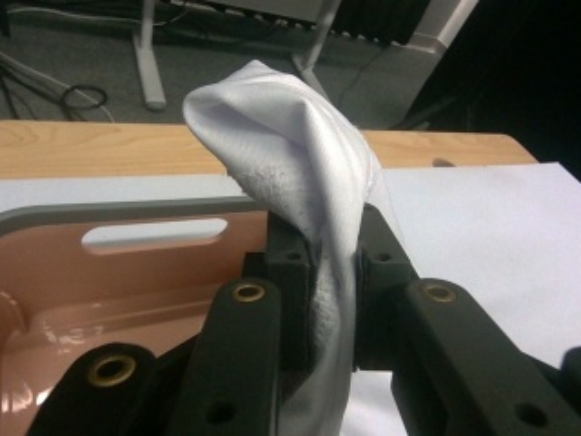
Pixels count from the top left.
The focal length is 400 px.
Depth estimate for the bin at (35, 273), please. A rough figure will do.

211 mm.

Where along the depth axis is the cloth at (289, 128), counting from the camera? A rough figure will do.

97 mm.

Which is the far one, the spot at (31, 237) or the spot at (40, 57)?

The spot at (40, 57).

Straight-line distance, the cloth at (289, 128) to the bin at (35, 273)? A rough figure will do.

187 mm.

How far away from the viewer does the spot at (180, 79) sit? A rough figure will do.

1547 mm.

